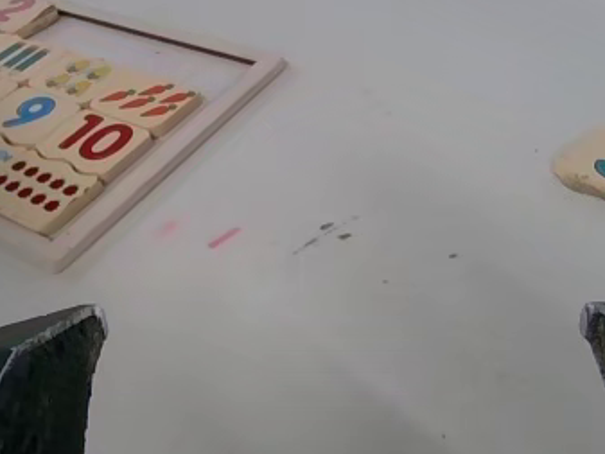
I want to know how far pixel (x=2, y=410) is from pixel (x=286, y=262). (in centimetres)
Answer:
Approximately 14.5 centimetres.
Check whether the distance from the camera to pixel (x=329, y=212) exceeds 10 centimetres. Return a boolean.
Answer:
true
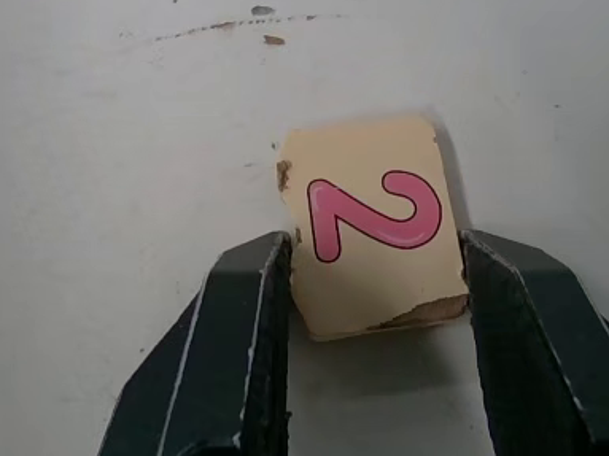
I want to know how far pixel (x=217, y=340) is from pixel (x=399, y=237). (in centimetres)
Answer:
Approximately 4.1 centimetres.
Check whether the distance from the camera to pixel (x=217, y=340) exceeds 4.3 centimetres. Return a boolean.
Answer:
true
